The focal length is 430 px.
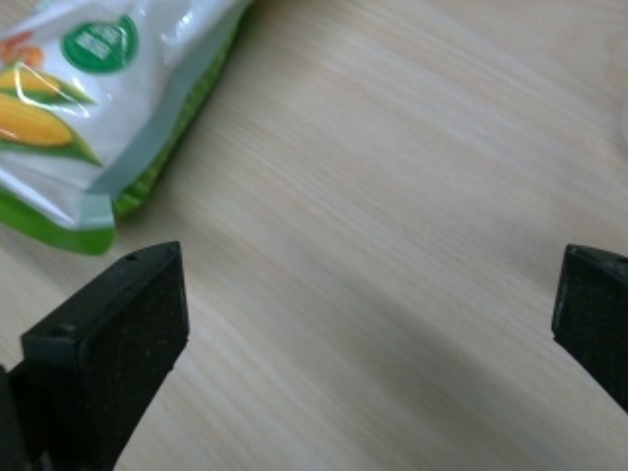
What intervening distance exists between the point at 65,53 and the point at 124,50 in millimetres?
19

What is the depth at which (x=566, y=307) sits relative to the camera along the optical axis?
0.286 feet

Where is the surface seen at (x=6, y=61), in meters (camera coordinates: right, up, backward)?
(-0.107, 0.061, -0.153)

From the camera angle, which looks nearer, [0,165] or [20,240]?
[0,165]

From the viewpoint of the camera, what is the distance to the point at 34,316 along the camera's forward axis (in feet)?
0.61

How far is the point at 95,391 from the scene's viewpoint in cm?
6.4

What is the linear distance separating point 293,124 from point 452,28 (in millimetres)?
79

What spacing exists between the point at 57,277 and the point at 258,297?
9.3 centimetres

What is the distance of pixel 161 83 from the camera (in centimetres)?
15.8

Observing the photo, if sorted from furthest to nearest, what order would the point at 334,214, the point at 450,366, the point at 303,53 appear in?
the point at 303,53, the point at 334,214, the point at 450,366

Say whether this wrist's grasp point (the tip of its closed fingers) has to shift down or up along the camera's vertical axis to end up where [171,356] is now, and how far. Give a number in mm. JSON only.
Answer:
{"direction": "down", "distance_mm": 18}

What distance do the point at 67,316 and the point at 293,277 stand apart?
103 mm

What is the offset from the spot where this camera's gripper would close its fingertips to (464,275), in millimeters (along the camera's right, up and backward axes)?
(40, -8, -38)

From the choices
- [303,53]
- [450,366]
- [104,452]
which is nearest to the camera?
[104,452]

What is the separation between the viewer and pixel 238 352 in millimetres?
161

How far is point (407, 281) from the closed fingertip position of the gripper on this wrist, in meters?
0.05

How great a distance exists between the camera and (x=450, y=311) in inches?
5.82

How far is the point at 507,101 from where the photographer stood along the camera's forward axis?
164 mm

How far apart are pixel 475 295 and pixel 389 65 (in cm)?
10.2

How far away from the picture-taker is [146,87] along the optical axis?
15.4cm

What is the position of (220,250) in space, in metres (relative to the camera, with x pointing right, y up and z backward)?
(-0.037, -0.006, -0.175)

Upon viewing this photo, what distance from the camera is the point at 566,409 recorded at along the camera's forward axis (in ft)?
0.43

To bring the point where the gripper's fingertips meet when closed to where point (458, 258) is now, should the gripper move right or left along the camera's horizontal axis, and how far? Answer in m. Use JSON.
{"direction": "right", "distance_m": 0.038}

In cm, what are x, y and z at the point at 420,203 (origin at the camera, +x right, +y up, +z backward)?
(4.1, 1.2, -16.1)

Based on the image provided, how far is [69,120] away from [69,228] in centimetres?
3.7

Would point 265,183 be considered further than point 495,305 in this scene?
Yes
